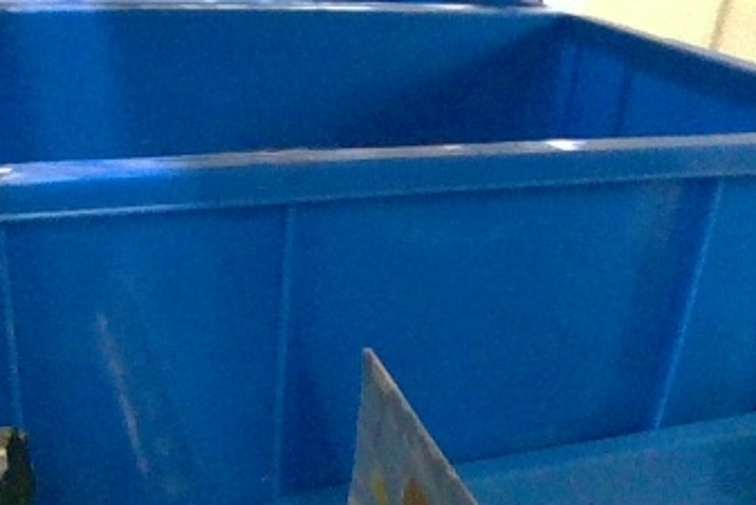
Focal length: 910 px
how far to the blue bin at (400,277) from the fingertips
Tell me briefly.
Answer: About 25.7 cm straight-line.
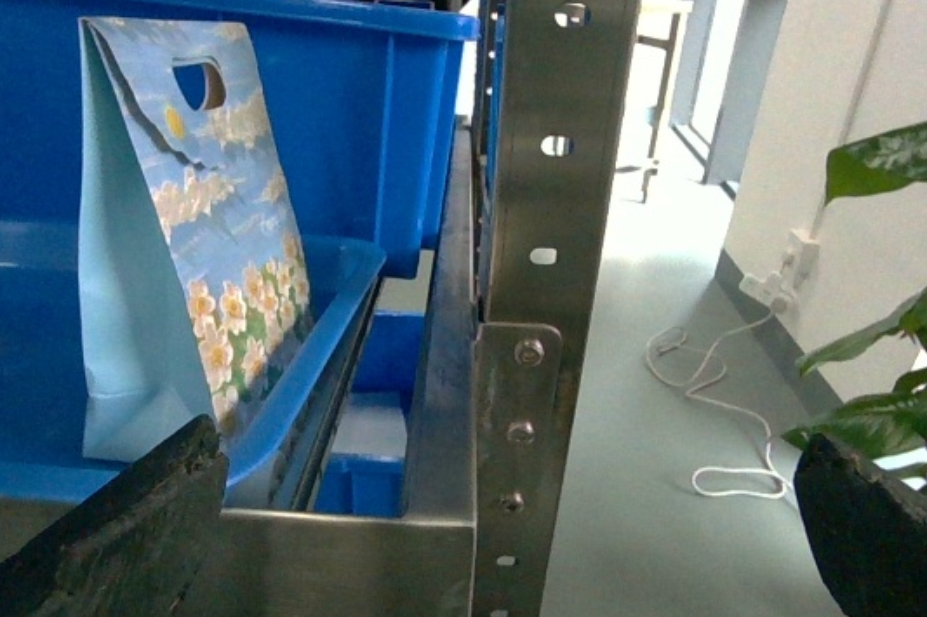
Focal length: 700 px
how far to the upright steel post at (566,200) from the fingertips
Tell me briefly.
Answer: About 18.4 cm straight-line.
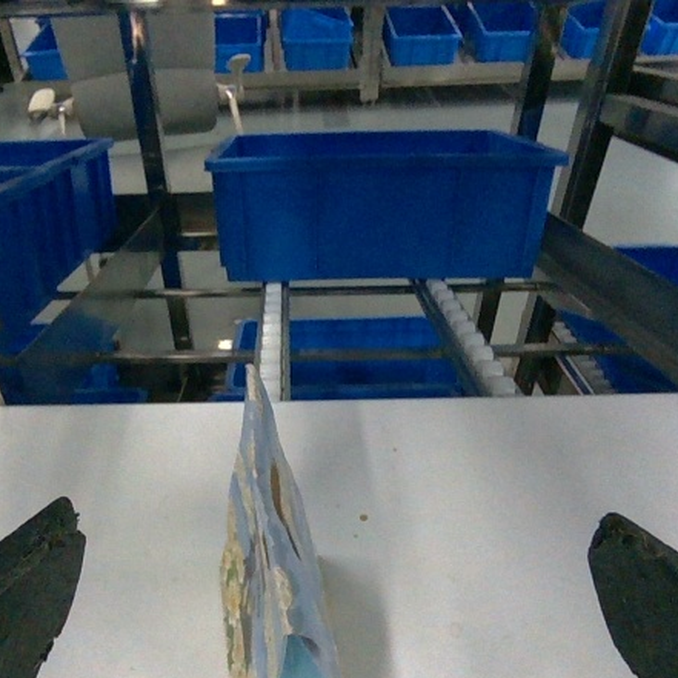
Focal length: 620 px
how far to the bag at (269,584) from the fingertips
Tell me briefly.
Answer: About 12.6 cm straight-line.
